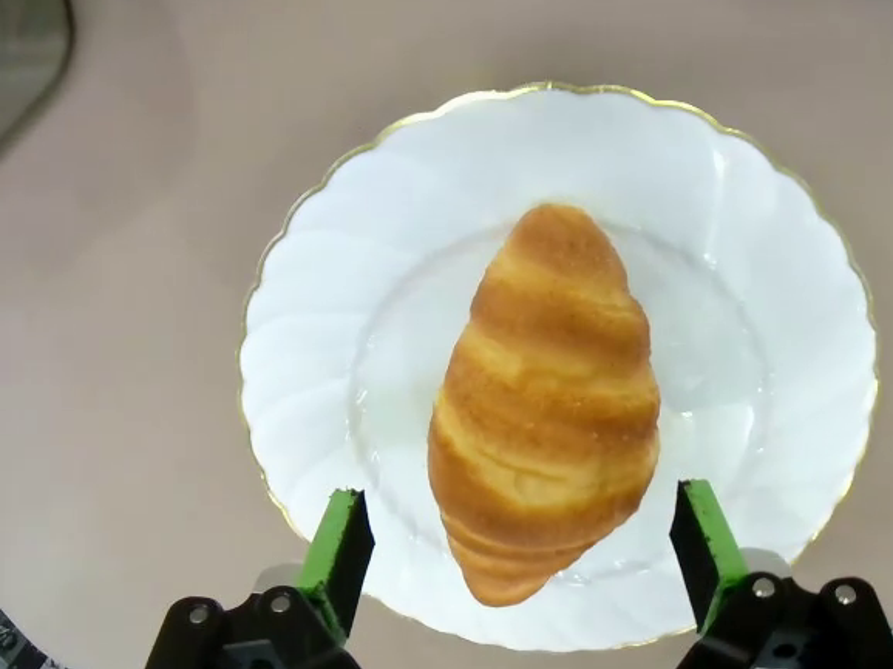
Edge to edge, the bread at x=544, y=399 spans 6.3 centimeters.
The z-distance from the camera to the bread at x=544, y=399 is 13.8 centimeters.
